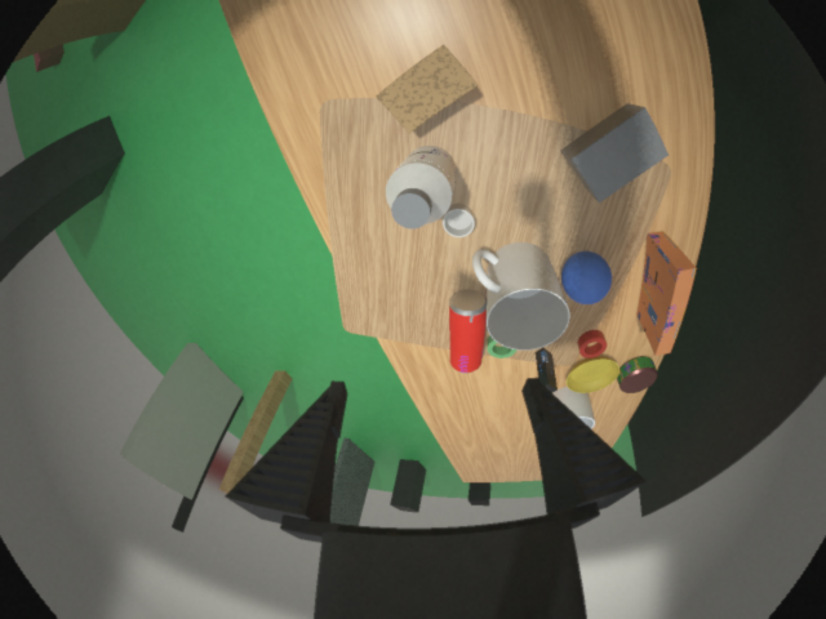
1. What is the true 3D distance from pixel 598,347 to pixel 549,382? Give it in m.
0.114
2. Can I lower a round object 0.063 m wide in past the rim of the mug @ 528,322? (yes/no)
yes
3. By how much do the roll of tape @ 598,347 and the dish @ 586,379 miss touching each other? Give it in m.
0.010
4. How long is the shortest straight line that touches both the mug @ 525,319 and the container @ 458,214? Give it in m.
0.021
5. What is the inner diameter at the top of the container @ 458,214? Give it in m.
0.033
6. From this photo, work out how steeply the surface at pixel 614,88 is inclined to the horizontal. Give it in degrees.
0
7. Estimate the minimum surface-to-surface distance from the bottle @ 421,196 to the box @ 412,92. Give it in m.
0.020
